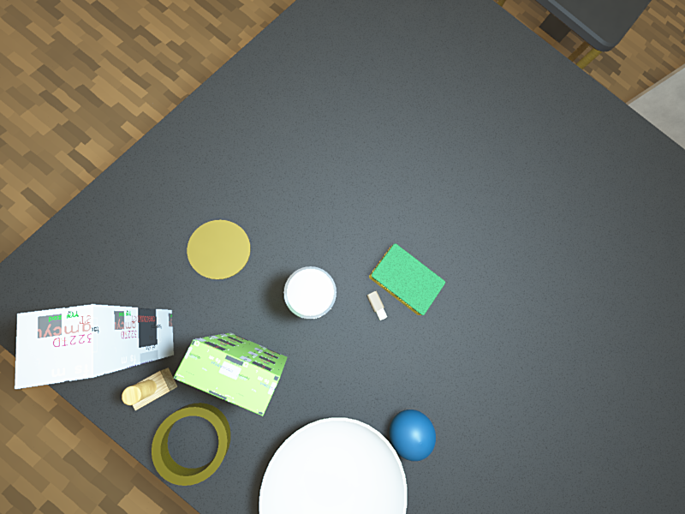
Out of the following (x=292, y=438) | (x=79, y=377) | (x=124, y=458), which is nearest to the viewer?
(x=79, y=377)

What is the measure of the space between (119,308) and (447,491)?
0.525 metres

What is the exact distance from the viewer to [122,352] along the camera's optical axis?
350 millimetres

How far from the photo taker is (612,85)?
1.491 m

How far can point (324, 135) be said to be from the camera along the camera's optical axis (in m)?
0.583

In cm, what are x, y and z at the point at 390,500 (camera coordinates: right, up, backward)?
(6.7, -34.0, -45.2)

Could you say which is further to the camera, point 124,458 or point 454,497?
point 124,458

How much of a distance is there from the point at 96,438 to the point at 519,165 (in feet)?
4.441

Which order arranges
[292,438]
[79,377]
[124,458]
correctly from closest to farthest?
1. [79,377]
2. [292,438]
3. [124,458]

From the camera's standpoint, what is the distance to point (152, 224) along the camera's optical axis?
51.7cm

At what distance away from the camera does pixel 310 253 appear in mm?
540

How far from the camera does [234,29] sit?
4.274 ft

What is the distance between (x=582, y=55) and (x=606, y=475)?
5.760 ft

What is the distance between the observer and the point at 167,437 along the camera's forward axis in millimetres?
461

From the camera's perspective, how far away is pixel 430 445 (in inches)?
17.57

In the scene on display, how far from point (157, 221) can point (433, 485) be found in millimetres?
596

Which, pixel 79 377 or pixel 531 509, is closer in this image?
pixel 79 377

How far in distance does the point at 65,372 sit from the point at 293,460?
0.312 meters

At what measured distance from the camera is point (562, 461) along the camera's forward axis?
526 mm

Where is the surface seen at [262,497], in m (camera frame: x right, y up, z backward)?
(-0.102, -0.305, -0.411)

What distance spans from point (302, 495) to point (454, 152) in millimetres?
620

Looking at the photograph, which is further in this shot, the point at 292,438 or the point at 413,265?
the point at 413,265

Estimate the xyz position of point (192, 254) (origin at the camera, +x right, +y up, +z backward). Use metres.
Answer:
(-0.237, 0.003, -0.512)
